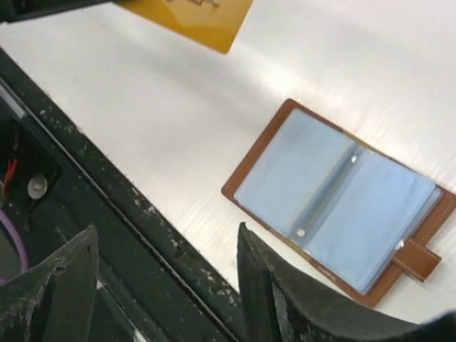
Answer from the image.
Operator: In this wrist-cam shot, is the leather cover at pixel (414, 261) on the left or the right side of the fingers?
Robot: right
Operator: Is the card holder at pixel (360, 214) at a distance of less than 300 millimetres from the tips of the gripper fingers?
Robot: yes
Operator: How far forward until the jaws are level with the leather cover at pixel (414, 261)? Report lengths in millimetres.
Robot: about 70 millimetres
